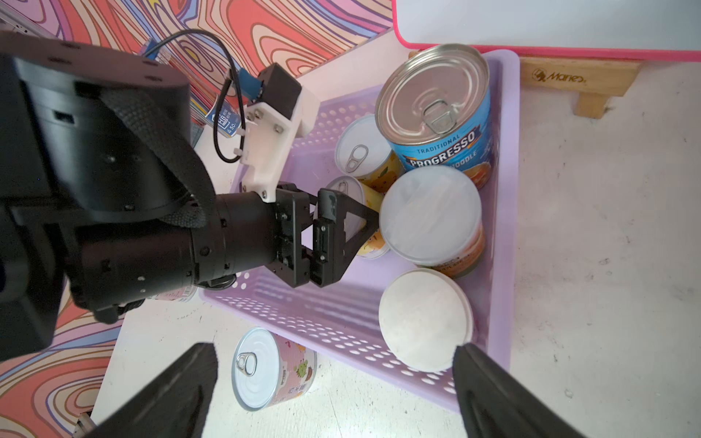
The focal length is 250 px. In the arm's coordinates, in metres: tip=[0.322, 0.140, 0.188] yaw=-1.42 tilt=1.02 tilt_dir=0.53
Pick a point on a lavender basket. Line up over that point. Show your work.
Lavender basket: pixel (506, 212)
Going straight down, the gripper lands at: (414, 352)
Gap right in the picture ≈ 0.076 m
Gap up in the picture ≈ 0.081 m
Picture right, in the arm's axes = (cos(yaw), sin(yaw)) = (cos(-1.42), sin(-1.42)) = (0.150, -0.989)
Picture up, in the arm's axes = (-sin(yaw), cos(yaw)) = (0.989, 0.150)
Move = gap right × picture right + gap up × picture up = 0.076 × (0.150, -0.989) + 0.081 × (0.989, 0.150) = (0.092, -0.063) m
New position = tip + move = (0.322, 0.140) + (0.092, -0.063) = (0.414, 0.077) m
Distance to move = √(0.092² + (-0.063)²) = 0.112 m
Already lined up (within 0.02 m)? 0.112 ≥ 0.02, so no
